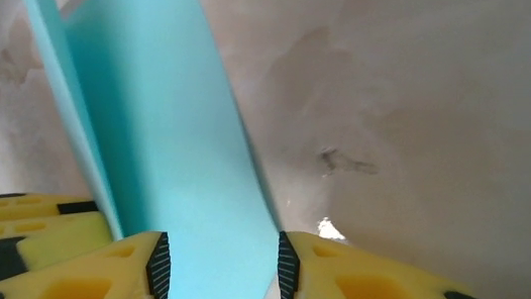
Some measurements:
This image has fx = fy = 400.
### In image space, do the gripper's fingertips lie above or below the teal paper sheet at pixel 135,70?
Below

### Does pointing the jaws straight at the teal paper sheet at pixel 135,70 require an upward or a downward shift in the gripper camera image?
Up

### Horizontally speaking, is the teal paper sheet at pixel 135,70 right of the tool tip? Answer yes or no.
No

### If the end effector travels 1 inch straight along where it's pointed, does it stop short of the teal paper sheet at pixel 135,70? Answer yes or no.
Yes

